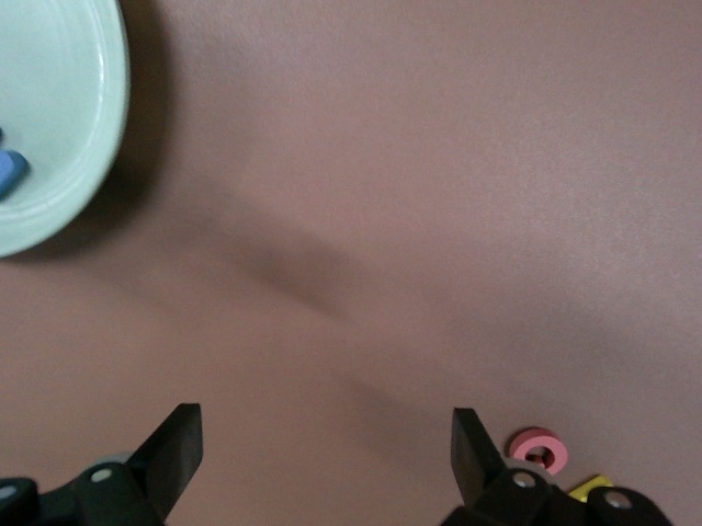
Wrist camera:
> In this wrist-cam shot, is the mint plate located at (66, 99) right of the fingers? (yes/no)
no
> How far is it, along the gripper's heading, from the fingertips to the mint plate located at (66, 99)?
Roughly 5.6 centimeters.
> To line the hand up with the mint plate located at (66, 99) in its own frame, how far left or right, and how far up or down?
Left 13.2 centimeters, then up 14.1 centimeters.
